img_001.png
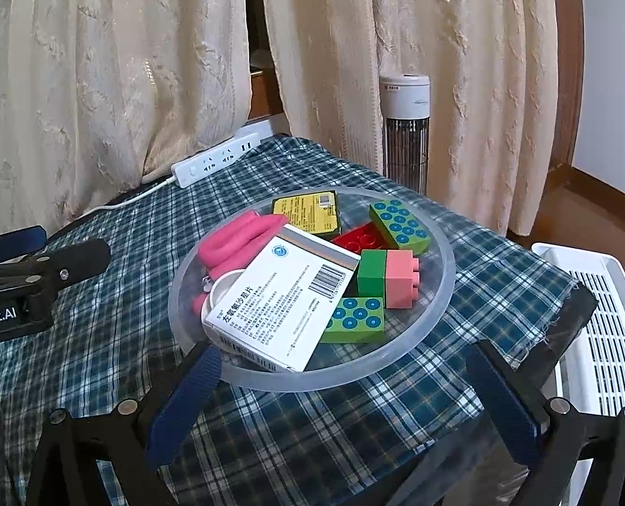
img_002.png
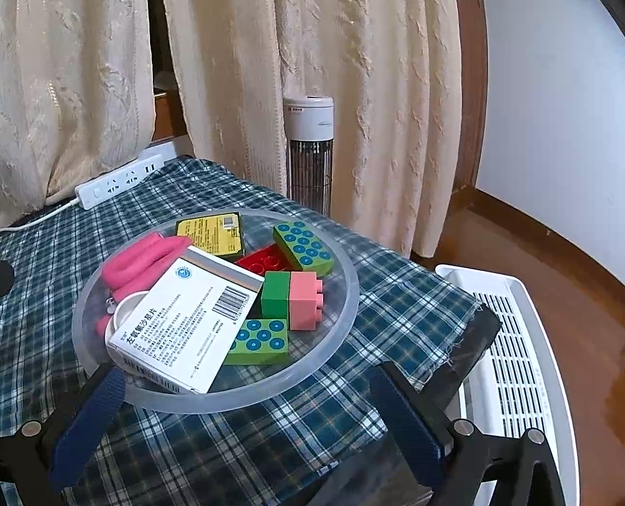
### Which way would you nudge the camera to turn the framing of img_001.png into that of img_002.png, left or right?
Right.

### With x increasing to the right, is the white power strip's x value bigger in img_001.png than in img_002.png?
Yes.

